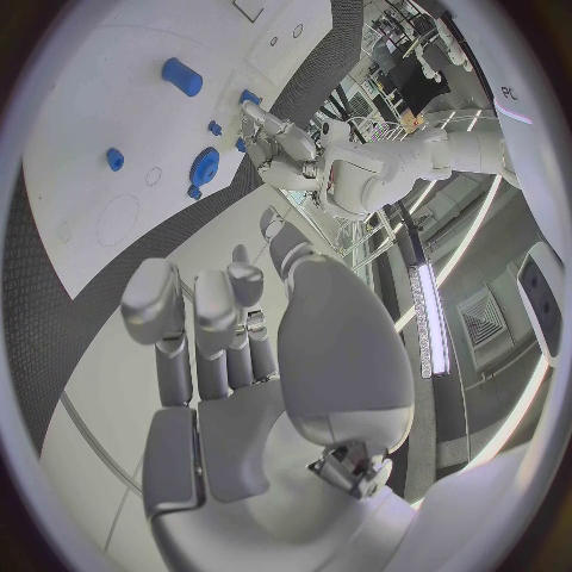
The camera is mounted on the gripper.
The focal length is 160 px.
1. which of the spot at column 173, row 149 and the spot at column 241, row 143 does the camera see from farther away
The spot at column 241, row 143
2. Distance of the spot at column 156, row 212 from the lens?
0.200 m
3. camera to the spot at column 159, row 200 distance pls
0.189 m
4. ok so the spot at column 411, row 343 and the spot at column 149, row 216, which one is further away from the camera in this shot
The spot at column 411, row 343
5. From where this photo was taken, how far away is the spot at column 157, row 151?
0.130 m
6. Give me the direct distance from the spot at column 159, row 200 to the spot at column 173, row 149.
0.071 m
